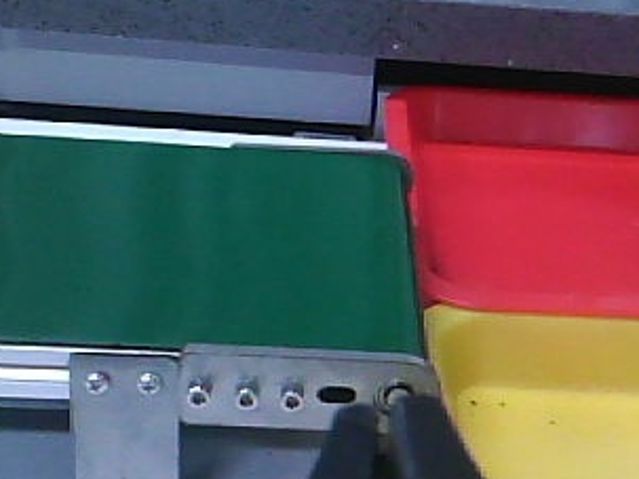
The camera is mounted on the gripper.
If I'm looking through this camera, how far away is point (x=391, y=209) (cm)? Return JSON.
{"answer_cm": 41.2}
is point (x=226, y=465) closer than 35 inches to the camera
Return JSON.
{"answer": true}
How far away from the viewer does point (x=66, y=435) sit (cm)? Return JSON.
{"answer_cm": 39.2}
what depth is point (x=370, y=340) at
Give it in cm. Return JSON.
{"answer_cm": 33.2}
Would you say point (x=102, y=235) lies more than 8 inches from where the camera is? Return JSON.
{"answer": true}
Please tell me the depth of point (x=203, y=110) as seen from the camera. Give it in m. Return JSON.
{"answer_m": 0.645}
